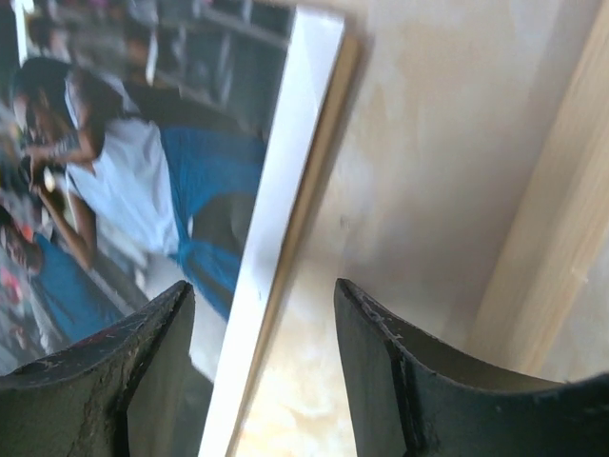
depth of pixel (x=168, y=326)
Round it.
Approximately 11 cm.
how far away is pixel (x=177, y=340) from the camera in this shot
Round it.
It's 12 cm away.
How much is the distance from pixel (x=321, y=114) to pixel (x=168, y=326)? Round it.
About 8 cm.
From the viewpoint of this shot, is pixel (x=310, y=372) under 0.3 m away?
Yep.
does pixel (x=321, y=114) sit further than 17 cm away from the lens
Nope.
